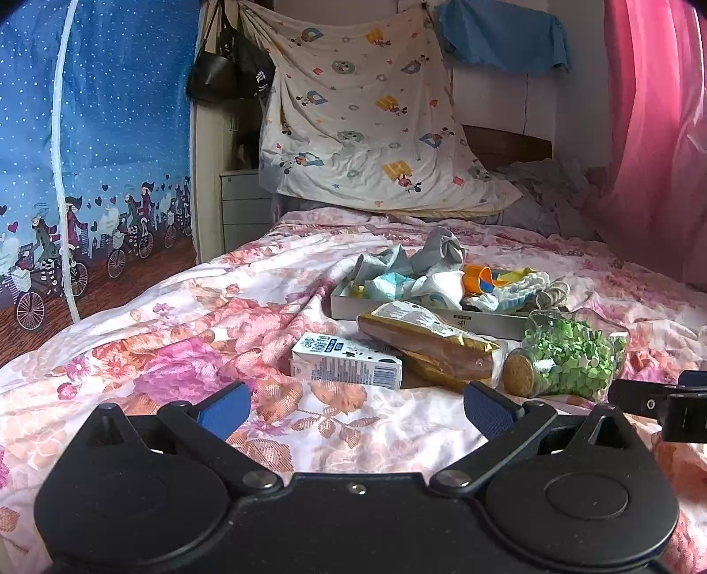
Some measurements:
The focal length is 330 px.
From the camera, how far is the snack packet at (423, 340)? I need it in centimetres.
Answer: 30.3 cm
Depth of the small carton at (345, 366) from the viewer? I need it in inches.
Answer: 12.1 in
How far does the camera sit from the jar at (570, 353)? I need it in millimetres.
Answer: 285 mm
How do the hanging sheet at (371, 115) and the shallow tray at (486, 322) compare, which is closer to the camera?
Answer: The shallow tray
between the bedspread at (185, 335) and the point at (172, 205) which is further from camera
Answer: The point at (172, 205)
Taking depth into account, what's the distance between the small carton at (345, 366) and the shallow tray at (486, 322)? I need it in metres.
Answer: 0.200 m
